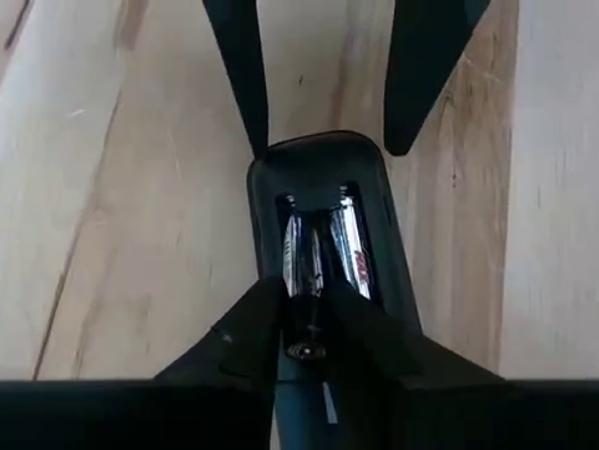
- Estimate how far from the lens the point at (330,229) is. Answer in mm. No need to be exact. Write numbers in words.
- ninety-nine millimetres
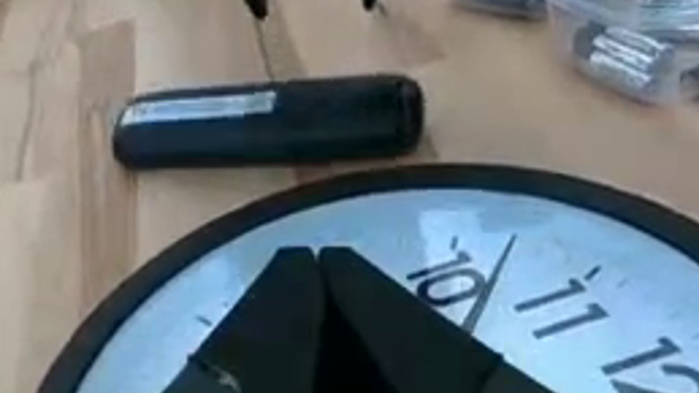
- Estimate how far from the lens the point at (142,326) is. Answer in mm. No need to be exact. Write numbers in words.
- two hundred fifty millimetres
